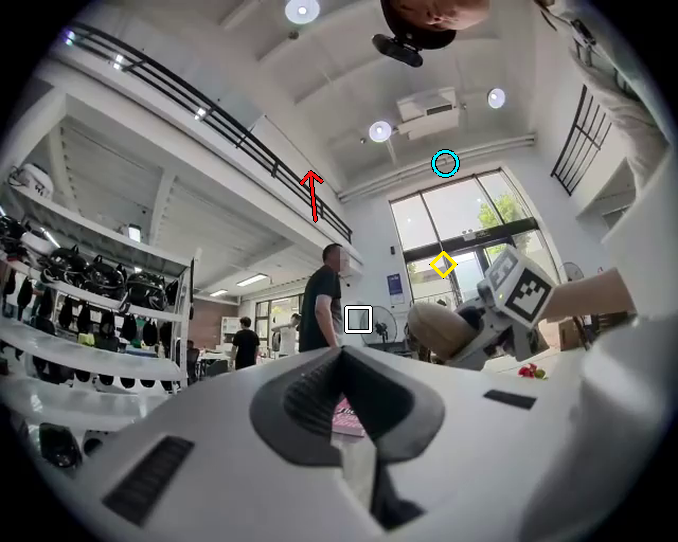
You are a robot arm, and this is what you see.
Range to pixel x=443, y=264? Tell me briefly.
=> That's 11.0 ft.
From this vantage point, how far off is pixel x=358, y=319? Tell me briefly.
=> Somewhere near 11.2 ft.
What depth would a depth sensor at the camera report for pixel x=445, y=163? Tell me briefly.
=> About 11.3 ft.
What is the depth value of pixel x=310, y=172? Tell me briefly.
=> 11.7 ft.
